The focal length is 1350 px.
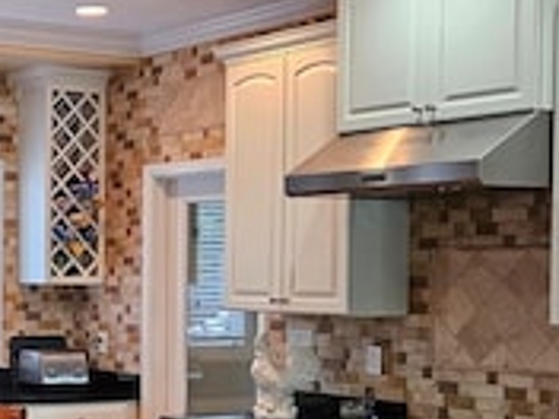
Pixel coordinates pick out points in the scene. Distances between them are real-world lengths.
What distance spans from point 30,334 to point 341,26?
8.93ft

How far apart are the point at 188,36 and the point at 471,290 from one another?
6.59ft

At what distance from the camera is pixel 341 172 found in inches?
189

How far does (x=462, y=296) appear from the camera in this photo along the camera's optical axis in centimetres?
523

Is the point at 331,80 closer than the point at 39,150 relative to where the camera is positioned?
Yes

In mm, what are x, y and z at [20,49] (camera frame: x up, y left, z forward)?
(767, 1218, 6368)

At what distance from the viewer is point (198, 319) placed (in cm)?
654

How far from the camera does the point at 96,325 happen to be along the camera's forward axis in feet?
23.0

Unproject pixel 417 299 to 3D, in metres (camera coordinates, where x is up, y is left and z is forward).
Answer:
(-0.35, -0.52, 5.40)

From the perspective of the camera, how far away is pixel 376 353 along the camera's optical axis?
5575mm

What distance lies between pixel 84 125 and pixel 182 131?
67 centimetres

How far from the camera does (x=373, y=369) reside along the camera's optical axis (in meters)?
5.58

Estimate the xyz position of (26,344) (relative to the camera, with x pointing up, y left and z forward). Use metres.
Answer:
(-0.69, 1.29, 6.88)

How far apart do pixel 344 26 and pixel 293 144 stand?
0.54 metres

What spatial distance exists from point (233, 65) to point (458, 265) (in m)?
1.26

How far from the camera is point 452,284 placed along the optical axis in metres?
5.27

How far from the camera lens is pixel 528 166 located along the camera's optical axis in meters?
4.49

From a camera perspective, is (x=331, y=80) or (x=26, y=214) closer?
(x=331, y=80)

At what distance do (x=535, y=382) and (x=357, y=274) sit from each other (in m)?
0.75

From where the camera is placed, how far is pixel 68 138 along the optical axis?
6.85 m
